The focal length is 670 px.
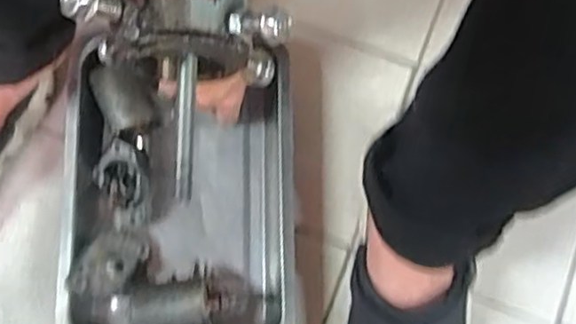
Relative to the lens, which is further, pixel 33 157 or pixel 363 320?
pixel 33 157

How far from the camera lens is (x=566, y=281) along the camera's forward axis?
66.1cm

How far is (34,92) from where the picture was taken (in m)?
0.64

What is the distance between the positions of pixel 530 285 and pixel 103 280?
401 mm

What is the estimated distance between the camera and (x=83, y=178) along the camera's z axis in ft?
2.05

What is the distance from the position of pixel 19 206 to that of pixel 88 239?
8.7 cm

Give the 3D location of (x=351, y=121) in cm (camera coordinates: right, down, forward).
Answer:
(6.3, -4.1, 69.2)

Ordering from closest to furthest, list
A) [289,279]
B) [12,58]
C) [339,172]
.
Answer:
[12,58] → [289,279] → [339,172]

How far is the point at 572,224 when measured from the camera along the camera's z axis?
67.4 centimetres

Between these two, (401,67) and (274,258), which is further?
(401,67)

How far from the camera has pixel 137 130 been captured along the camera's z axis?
0.63 metres

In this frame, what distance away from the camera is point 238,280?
641mm

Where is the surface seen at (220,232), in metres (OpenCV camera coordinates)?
(-0.065, 0.068, 0.649)

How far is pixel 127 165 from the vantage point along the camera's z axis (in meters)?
0.62

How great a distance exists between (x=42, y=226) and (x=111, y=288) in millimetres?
106

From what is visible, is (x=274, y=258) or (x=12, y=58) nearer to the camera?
(x=12, y=58)

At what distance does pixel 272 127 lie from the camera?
2.176ft

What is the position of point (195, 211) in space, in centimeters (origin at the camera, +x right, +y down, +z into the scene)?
(-9.0, 4.8, 64.7)

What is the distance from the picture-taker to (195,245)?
64.5 cm

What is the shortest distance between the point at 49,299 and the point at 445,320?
0.37 meters

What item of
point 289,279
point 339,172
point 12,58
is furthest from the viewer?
point 339,172

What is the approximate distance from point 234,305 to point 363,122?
0.22m

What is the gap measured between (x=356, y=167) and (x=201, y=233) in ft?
0.55
